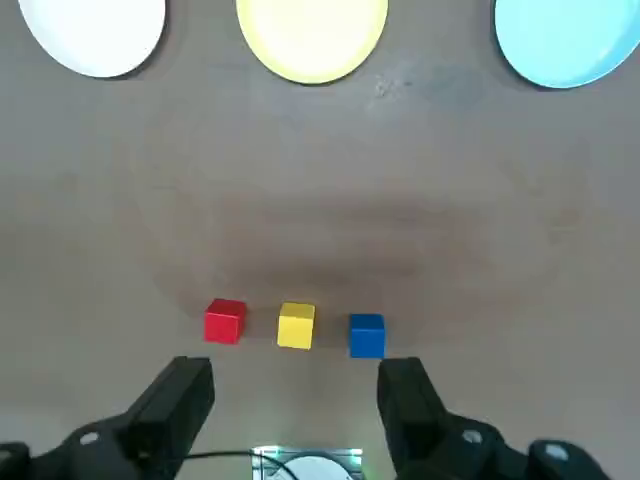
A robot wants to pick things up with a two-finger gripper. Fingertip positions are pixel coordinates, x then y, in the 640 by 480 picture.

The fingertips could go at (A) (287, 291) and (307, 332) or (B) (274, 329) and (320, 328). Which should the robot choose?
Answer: B

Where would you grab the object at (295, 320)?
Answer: [[274, 320], [319, 324]]

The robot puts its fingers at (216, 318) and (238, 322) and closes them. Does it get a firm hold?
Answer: No

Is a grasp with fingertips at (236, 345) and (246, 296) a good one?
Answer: Yes

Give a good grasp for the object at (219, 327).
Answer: [[212, 294], [243, 340]]

